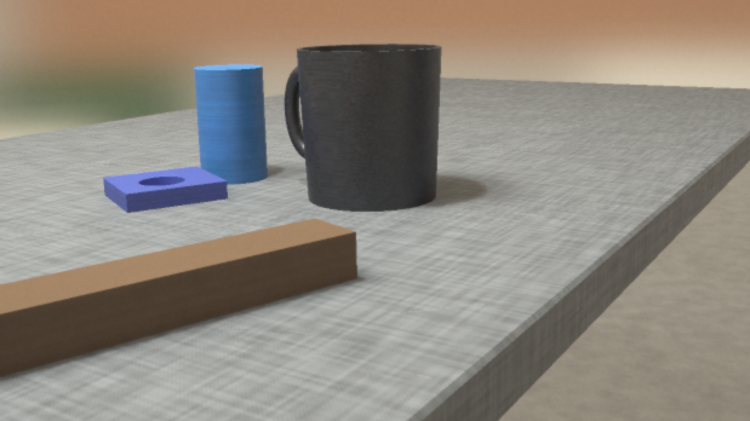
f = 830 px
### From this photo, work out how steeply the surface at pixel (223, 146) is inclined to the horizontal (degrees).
90

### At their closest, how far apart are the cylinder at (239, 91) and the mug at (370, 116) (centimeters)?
2.3

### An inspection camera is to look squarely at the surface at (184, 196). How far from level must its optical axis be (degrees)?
0

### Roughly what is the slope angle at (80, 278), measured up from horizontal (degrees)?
0

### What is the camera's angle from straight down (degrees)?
76

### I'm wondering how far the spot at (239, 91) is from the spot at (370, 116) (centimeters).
12.4

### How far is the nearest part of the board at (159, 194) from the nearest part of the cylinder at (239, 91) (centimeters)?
0.5

